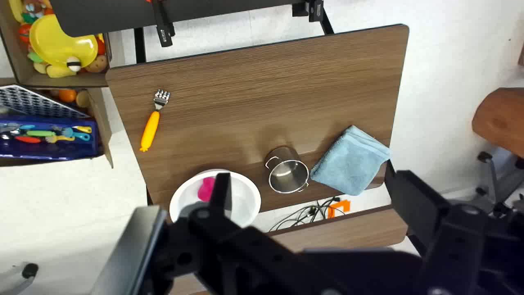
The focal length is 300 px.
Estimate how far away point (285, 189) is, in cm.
75.6
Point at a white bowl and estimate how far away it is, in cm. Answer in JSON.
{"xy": [245, 200], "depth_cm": 77.0}
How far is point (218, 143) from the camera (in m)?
0.717
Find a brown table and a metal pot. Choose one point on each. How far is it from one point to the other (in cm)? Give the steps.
Brown table: at (245, 103), depth ≈ 67.4 cm
Metal pot: at (288, 172), depth ≈ 77.4 cm
Difference across the image ≈ 19.4 cm
Depth difference = 77.4 − 67.4 = 10.0 cm
Total distance = √(difference across the image² + depth difference²) = √(19.4² + 10.0²) = 21.8 cm
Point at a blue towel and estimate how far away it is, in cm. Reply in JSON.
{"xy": [351, 162], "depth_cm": 80.9}
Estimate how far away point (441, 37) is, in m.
1.490
